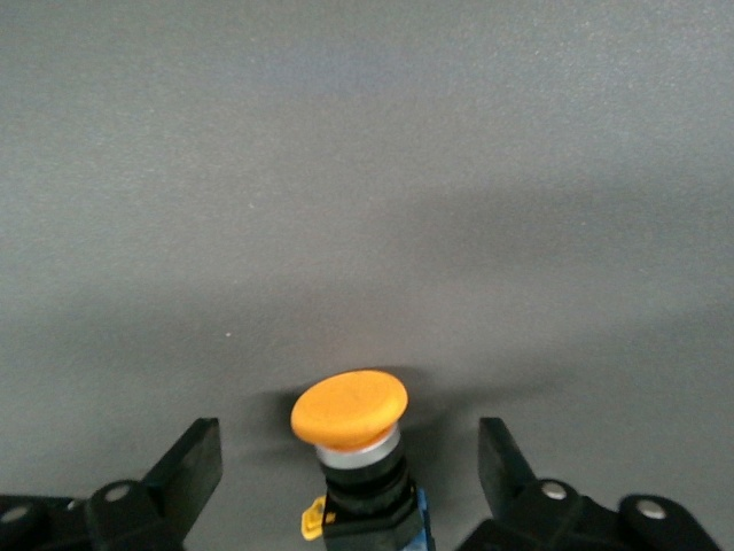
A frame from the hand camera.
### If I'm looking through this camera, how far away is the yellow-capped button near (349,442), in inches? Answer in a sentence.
From the lens, the yellow-capped button near (349,442) is about 5.5 inches away.

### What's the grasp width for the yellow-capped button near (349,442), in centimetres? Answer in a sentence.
The true width of the yellow-capped button near (349,442) is 4.0 centimetres.

